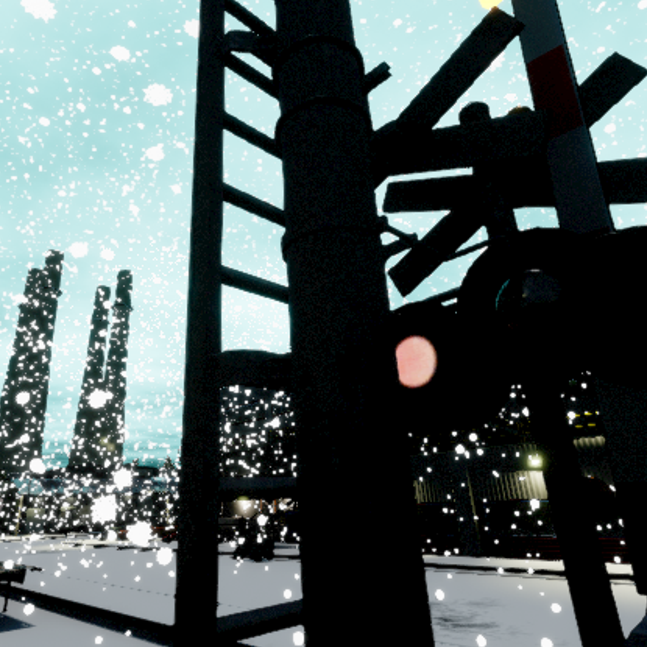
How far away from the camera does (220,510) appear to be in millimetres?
52379

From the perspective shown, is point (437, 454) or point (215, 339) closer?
point (215, 339)

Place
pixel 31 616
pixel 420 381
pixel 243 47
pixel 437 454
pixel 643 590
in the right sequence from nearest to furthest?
1. pixel 643 590
2. pixel 243 47
3. pixel 420 381
4. pixel 31 616
5. pixel 437 454

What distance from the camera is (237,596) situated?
60.9 feet

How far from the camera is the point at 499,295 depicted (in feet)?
7.77

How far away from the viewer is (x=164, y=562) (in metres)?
5.00

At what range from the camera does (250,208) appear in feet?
8.51

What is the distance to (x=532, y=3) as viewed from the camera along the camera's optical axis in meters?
3.31

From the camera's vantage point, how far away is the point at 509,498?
25.5 metres

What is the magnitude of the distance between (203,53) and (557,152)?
217 cm

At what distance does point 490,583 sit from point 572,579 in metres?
19.6

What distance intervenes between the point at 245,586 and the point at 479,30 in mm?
22027

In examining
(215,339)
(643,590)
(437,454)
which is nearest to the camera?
(215,339)

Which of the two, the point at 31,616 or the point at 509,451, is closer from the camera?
the point at 31,616

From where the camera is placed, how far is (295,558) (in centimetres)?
2941

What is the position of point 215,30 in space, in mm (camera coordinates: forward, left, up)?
(2683, 620, 1681)

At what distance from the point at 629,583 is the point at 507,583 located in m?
3.86

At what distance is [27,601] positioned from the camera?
20.2 metres

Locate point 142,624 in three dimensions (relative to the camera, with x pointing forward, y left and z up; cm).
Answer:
(1390, 498, -810)

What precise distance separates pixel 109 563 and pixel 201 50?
35.4 metres

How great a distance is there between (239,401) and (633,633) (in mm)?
53268

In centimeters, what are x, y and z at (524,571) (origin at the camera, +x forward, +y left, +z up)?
(2123, -779, -963)

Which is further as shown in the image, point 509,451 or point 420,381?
point 509,451
